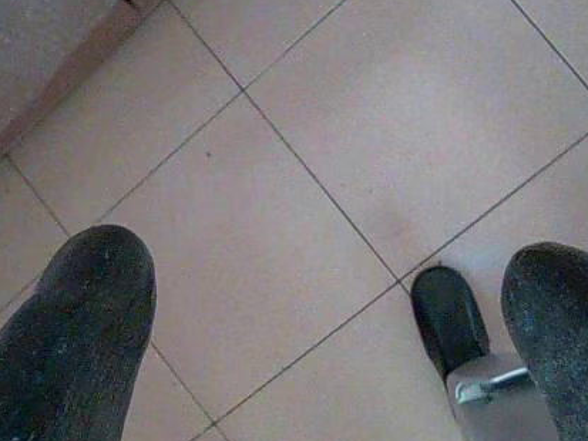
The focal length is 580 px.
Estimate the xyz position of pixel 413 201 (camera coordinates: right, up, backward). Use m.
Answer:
(0.140, 0.022, -0.674)

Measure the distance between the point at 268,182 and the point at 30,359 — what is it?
64.2 centimetres

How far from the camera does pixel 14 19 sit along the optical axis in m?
0.509

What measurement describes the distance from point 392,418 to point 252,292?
0.226 meters

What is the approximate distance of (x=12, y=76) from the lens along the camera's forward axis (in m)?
0.565

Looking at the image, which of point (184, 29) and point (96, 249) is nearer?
point (96, 249)

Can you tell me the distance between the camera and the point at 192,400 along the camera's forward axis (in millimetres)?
726

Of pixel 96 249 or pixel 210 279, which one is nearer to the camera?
pixel 96 249

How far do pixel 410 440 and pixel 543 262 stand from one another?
632mm

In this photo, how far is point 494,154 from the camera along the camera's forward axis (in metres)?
0.653

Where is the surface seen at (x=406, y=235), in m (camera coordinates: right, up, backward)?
(0.133, -0.018, -0.677)

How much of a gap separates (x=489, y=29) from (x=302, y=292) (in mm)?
371

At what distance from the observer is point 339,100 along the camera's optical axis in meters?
0.687

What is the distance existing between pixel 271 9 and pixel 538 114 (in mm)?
333

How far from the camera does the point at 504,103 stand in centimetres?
64.9

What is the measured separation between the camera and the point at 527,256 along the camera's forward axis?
10.1 cm

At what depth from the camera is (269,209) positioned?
707 mm

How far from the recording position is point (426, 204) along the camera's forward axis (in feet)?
2.203

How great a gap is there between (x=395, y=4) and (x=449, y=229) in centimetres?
26.7

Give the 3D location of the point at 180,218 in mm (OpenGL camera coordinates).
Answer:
(-143, 2, -727)
